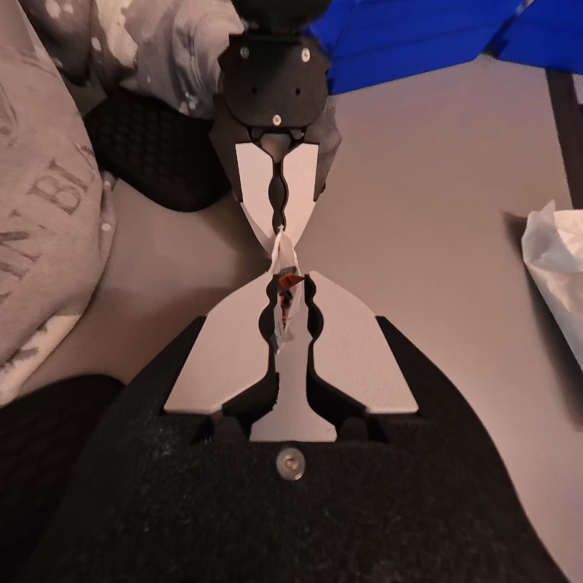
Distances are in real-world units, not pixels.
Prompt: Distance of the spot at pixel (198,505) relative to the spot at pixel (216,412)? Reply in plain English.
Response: Going straight from the spot at pixel (216,412) to the spot at pixel (198,505) covers 2.0 cm.

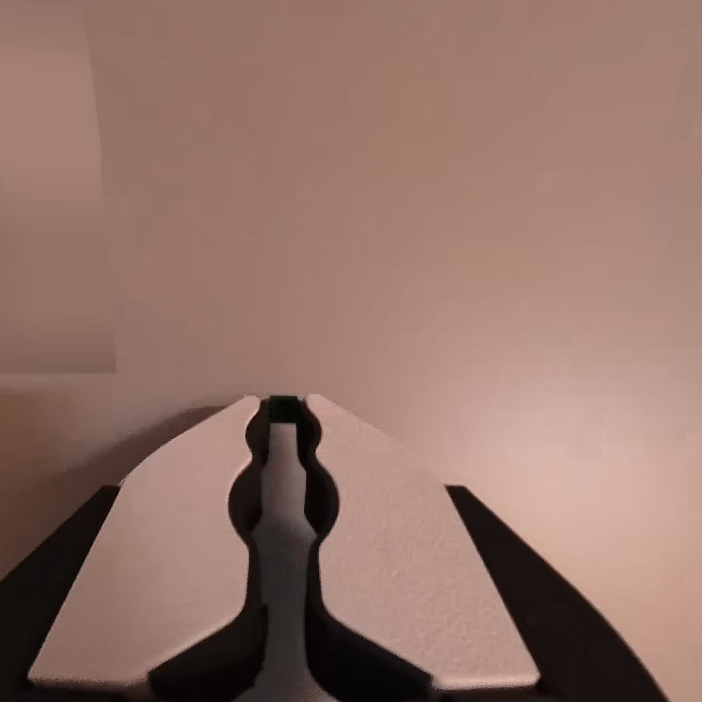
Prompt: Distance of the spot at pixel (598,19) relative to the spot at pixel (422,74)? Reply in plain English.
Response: Going straight from the spot at pixel (422,74) to the spot at pixel (598,19) covers 6.1 cm.

